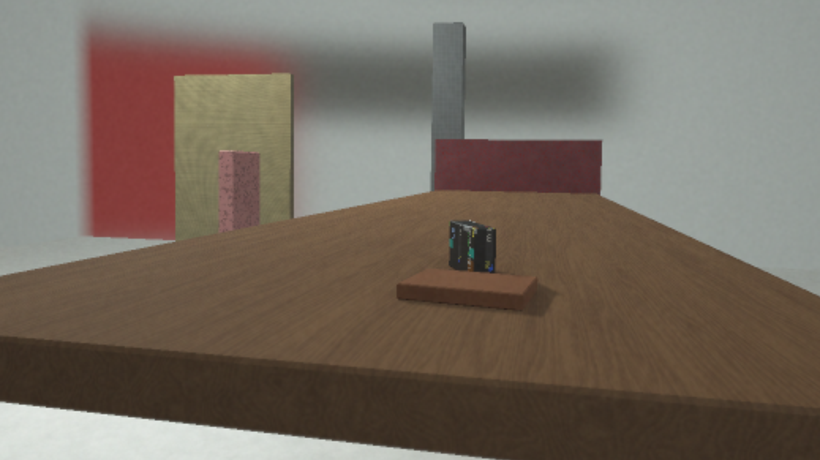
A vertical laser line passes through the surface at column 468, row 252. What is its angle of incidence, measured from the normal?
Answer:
90°
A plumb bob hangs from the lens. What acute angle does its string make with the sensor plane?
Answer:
6°
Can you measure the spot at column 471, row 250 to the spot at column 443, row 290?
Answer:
2.9 inches
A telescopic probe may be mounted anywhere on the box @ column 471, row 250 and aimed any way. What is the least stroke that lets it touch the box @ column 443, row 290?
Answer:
0.6 inches
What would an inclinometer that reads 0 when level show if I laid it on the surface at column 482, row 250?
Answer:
90°
